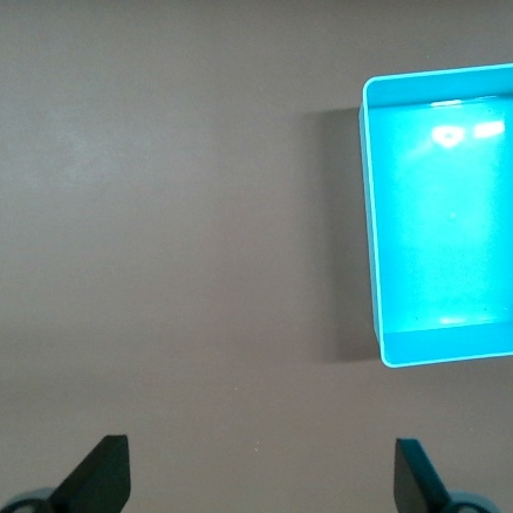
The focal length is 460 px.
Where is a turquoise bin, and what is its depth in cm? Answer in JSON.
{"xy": [477, 211], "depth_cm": 59.7}
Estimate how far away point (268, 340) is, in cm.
62.5
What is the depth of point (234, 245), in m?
0.602
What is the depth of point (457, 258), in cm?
60.8
